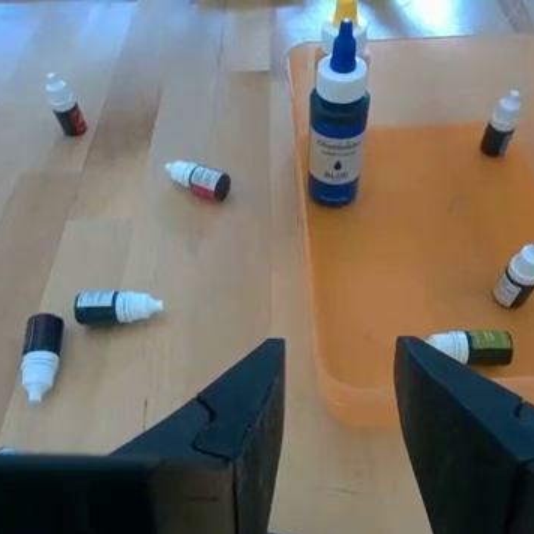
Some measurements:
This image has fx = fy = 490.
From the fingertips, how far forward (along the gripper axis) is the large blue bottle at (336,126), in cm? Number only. 19
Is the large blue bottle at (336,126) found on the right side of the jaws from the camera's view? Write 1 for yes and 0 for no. 1
